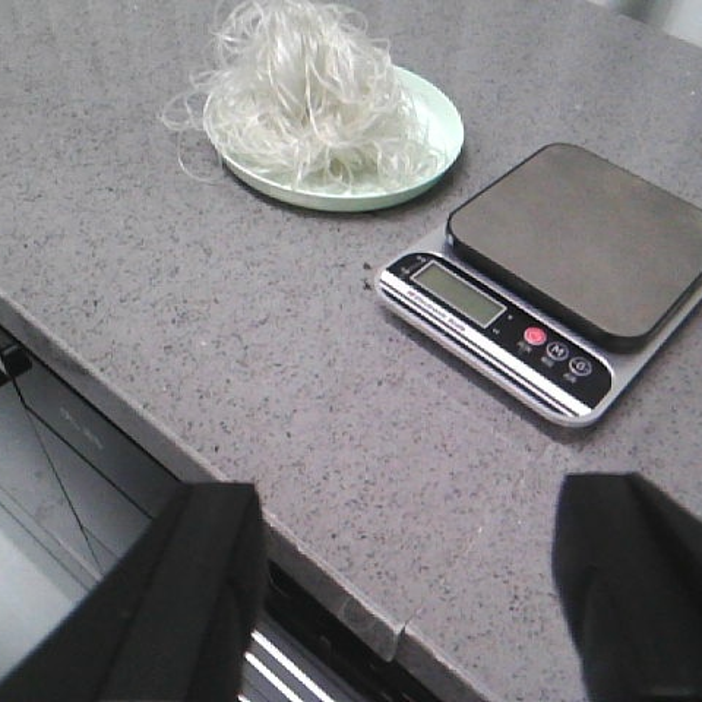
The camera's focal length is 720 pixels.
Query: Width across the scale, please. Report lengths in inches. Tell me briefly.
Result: That'd be about 5.6 in.
